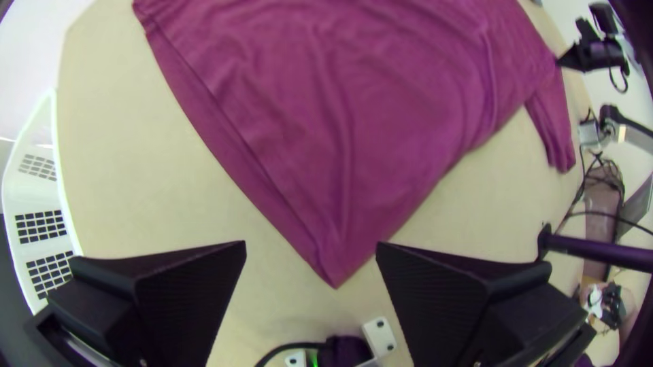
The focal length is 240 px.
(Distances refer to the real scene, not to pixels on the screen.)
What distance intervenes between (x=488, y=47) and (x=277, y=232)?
1.233 feet

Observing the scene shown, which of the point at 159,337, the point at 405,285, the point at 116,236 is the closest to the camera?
the point at 159,337

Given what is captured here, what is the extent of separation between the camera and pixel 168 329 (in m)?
0.050

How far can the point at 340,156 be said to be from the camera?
0.206m

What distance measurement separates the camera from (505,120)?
0.218m

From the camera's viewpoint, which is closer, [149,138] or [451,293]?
[451,293]

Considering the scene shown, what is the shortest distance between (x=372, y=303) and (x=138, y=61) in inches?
14.89

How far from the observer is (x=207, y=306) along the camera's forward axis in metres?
0.073

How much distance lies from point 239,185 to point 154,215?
97mm

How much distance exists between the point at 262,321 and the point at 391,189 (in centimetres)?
17.9

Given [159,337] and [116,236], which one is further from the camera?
[116,236]

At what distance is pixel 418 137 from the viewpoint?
209 millimetres

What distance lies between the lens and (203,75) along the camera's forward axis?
0.199 m

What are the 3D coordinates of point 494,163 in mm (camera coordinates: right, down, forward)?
(221, -30, 217)

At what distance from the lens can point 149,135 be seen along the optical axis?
0.197m

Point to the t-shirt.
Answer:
(340, 169)

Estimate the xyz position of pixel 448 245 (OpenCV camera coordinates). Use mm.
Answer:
(147, 61, 212)

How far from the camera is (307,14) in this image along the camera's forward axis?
20.4 centimetres
